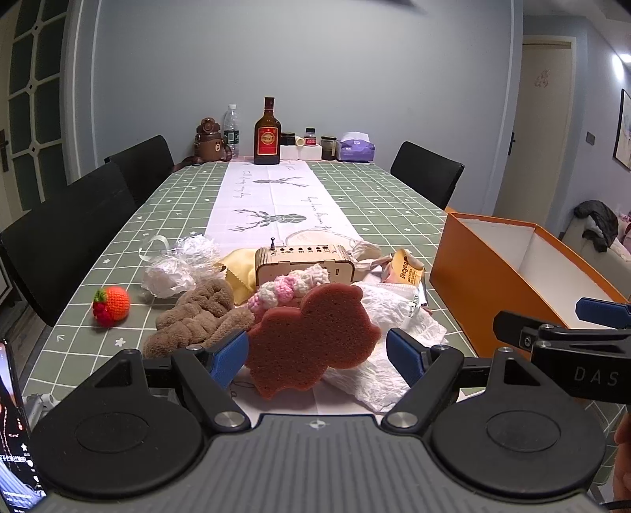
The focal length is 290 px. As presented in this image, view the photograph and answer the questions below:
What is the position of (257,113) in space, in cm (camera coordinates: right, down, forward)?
(-23.9, -60.0, 104.5)

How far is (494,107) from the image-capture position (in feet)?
3.938

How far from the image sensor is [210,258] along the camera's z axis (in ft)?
1.231

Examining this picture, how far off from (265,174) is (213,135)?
1.040 ft

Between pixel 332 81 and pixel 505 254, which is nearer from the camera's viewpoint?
pixel 505 254

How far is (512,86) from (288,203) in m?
1.488

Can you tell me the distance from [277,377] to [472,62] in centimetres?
159.5

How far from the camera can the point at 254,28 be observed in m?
0.852

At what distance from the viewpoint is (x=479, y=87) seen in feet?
3.716

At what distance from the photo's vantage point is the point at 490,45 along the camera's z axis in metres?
1.008

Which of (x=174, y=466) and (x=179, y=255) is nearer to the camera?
(x=174, y=466)

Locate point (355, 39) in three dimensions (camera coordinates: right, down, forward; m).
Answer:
(0.154, -0.926, 0.949)

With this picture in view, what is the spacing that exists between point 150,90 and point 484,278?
1255 millimetres

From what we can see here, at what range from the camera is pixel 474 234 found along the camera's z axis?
0.325 metres

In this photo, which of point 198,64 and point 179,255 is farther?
point 198,64

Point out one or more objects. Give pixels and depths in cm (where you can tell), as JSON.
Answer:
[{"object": "white deer-print runner", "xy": [276, 201], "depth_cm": 67.5}, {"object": "long table", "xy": [379, 197], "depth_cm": 77.3}, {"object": "tissue box", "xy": [357, 146], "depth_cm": 112.3}, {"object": "brown bottle", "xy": [267, 132], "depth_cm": 94.6}, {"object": "water bottle", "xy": [231, 130]}, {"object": "bear-shaped toy", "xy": [207, 141], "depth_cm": 97.6}]

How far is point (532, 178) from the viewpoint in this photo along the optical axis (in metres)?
2.068

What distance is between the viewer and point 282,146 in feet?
3.501
